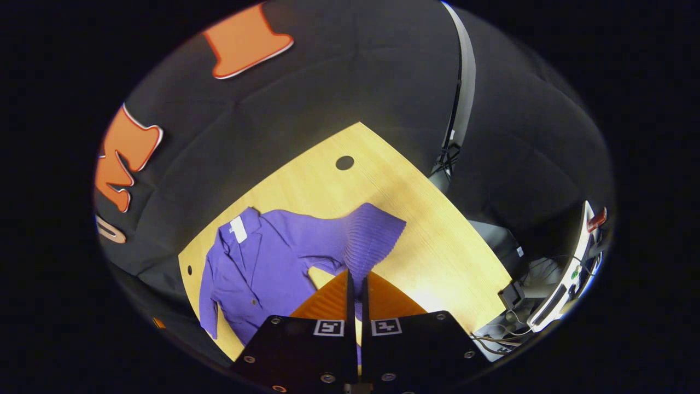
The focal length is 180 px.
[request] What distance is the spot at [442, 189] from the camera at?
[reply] 116.4 centimeters
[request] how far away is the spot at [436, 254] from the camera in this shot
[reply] 32.5 centimeters
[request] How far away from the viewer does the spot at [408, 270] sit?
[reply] 32.4 centimeters
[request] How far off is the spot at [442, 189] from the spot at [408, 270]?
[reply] 104.5 centimeters
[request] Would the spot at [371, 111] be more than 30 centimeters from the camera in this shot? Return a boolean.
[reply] true
